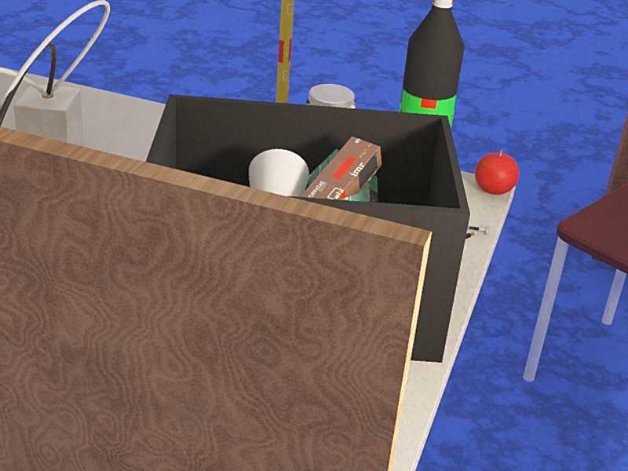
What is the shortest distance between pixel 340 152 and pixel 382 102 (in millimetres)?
2650

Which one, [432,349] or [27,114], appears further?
[27,114]

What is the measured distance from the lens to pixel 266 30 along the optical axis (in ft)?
14.608

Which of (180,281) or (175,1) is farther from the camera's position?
(175,1)

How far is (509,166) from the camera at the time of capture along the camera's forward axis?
1553 millimetres

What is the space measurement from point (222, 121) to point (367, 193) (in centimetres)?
22.3

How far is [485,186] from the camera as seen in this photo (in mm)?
1566

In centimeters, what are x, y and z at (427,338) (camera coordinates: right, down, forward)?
(14.1, 12.8, 119.4)

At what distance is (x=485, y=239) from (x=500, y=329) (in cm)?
123.9

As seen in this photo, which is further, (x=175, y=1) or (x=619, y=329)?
(x=175, y=1)

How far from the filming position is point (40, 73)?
3.860 metres

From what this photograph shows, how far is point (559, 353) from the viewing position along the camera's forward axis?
2.585m

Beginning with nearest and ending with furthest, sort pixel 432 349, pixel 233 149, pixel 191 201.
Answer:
1. pixel 191 201
2. pixel 432 349
3. pixel 233 149

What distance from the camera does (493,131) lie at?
372.0cm

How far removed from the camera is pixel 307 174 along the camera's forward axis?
1.293 metres

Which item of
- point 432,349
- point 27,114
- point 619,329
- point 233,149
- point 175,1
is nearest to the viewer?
point 432,349

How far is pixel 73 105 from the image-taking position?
5.102ft

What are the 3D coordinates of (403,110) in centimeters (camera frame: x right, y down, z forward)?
(14.4, -20.2, 155.2)

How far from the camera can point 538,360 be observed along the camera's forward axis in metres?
2.446

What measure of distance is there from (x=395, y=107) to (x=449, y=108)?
2.322m

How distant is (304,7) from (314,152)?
140.25 inches

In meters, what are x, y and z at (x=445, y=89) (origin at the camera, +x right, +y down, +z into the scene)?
(0.206, -0.228, 1.509)

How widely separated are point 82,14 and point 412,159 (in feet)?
11.327
